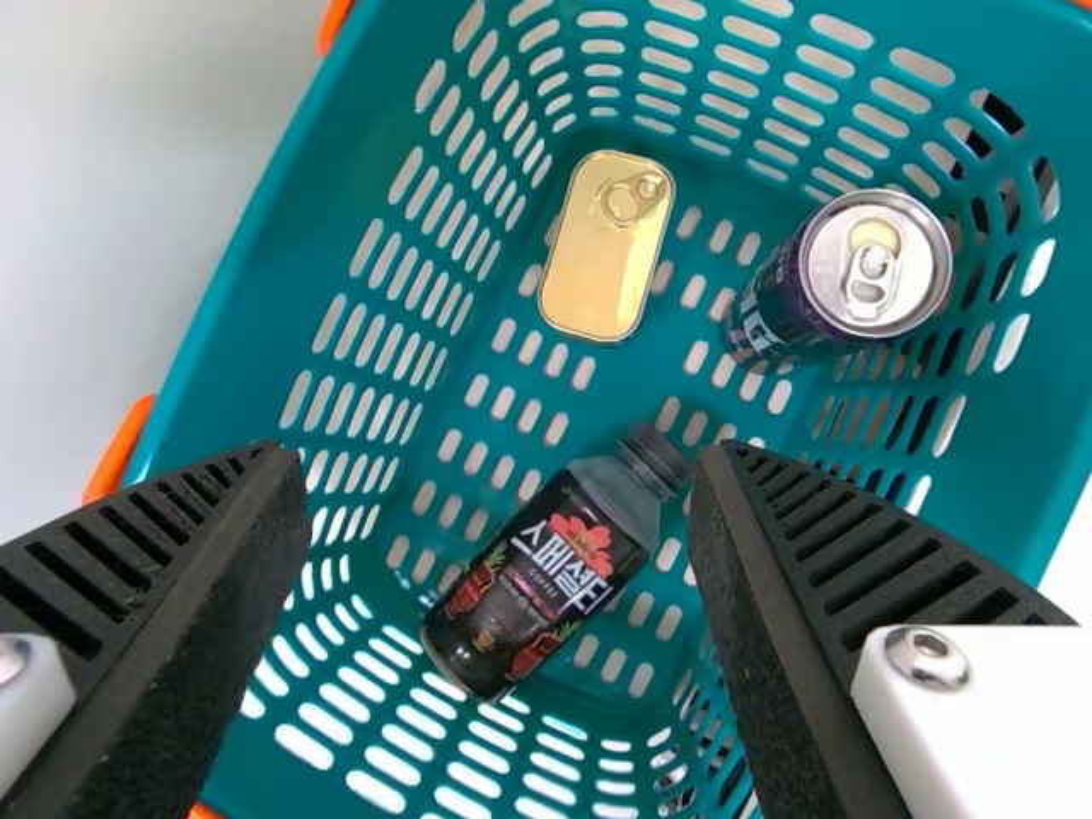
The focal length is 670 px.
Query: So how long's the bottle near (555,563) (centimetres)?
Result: About 16.1 cm.
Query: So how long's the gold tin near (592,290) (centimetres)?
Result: About 10.1 cm.
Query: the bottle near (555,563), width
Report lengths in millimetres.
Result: About 62 mm.
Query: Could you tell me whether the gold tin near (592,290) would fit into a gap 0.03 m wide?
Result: Nope.
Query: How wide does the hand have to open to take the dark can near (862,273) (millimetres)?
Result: About 51 mm.
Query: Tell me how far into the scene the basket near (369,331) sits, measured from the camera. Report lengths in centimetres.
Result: About 30.0 cm.
